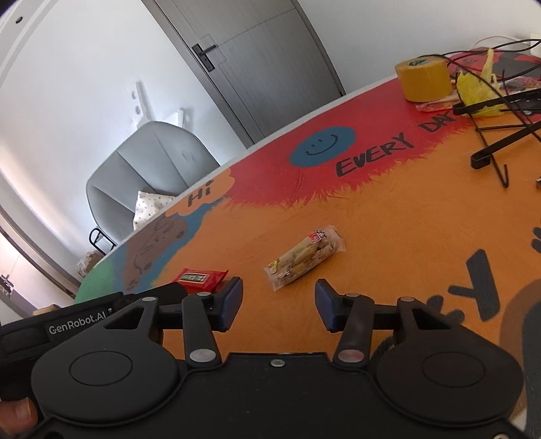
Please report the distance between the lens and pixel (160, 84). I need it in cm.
144.0cm.

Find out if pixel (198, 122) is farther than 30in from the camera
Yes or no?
Yes.

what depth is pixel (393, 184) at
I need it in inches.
8.4in.

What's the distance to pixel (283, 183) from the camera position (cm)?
30.5cm.

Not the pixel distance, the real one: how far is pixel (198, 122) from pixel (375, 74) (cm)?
123.3cm.

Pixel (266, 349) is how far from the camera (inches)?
6.6in.

